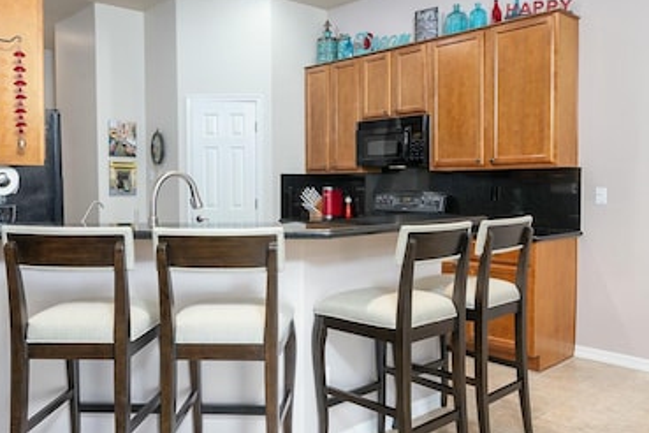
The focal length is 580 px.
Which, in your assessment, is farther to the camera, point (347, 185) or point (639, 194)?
point (347, 185)

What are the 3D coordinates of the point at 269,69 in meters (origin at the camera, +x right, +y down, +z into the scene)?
(-0.50, -1.35, 5.25)

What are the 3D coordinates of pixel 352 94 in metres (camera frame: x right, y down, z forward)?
(0.25, -1.09, 5.10)

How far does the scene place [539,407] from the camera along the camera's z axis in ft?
10.1

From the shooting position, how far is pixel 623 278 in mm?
3754

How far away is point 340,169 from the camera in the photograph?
528 centimetres

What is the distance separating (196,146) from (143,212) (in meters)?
1.08

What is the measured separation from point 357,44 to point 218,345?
13.3 feet

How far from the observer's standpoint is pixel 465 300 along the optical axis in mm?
2337

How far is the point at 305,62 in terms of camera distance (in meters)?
5.58

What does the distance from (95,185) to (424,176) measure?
3.19 metres

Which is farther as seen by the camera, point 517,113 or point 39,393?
point 517,113

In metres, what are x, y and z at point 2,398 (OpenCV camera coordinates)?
(-1.38, 0.78, 2.51)

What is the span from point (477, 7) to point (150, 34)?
3161 mm

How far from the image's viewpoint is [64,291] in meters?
2.42

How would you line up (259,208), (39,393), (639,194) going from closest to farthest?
1. (39,393)
2. (639,194)
3. (259,208)

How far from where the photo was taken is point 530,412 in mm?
2845

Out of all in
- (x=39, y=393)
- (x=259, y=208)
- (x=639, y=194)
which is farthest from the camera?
(x=259, y=208)

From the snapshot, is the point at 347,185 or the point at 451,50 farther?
the point at 347,185

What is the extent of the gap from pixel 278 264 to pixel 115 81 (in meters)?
4.46

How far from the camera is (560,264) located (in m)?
3.81

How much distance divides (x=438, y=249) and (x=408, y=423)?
639 mm

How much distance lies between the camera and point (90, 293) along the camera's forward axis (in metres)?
2.41
